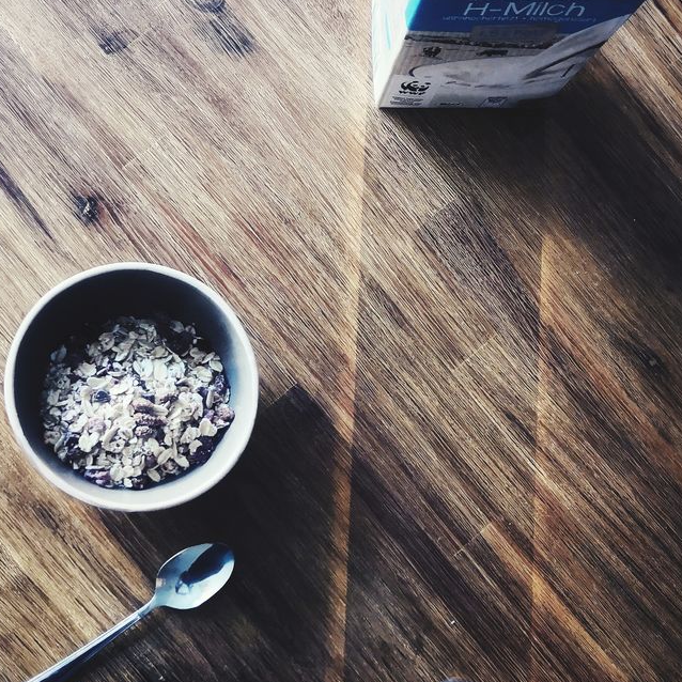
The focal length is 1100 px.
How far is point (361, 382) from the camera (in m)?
0.56
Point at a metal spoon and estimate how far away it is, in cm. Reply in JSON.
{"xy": [169, 594], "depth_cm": 53.0}
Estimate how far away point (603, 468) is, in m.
0.57
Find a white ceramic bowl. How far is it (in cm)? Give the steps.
Location: (95, 311)
Opposite edges: (16, 339), (254, 409)
Size in pixels = sqrt((254 - 16)^2 + (409 - 339)^2) = 248 px
Physical size: about 11.0 cm
Distance from the camera = focal length * physical size / size in pixels = 1100 * 11.0 / 248 = 48.8 cm
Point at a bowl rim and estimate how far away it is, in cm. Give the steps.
Location: (137, 494)
Opposite edges: (60, 281), (197, 497)
Size in pixels = sqrt((197 - 60)^2 + (497 - 281)^2) = 256 px
Physical size: about 11.0 cm
Distance from the camera = focal length * physical size / size in pixels = 1100 * 11.0 / 256 = 47.3 cm
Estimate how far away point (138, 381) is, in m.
0.50
